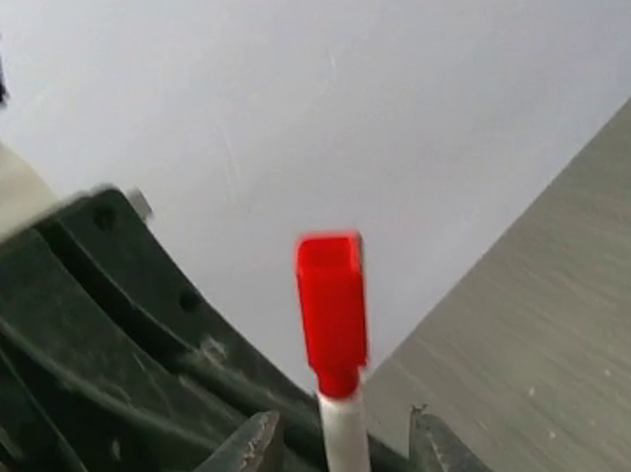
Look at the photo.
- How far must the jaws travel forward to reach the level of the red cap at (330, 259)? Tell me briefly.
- Around 8 millimetres to go.
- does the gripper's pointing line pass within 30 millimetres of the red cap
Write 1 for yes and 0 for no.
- 0
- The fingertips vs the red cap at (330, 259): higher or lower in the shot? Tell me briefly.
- In the shot, the fingertips appear lower than the red cap at (330, 259).
